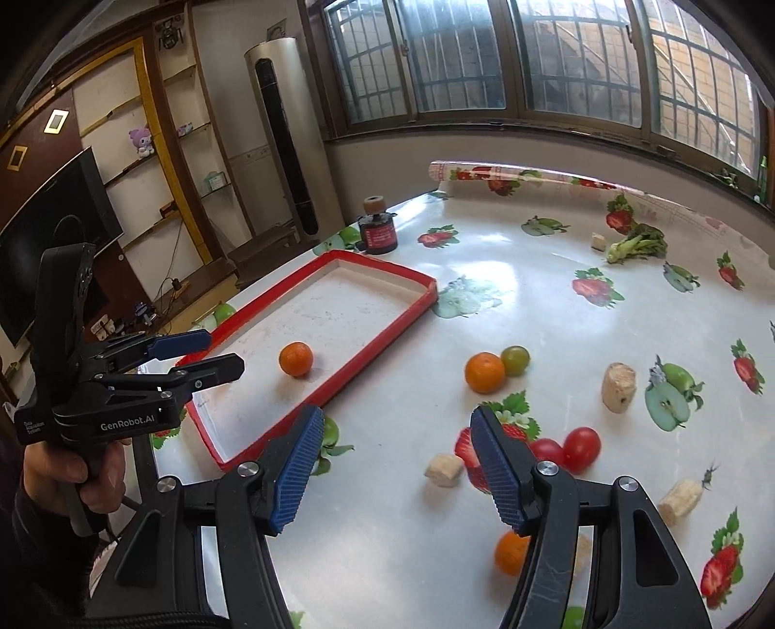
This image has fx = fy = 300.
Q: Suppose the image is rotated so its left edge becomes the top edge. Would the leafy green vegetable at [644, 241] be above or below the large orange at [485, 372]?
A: below
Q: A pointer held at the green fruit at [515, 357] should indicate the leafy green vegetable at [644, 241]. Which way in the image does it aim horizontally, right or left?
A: right
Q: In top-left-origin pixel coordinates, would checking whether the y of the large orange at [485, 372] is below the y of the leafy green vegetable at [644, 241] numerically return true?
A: no
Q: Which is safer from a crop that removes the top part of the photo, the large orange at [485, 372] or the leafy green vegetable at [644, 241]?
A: the large orange
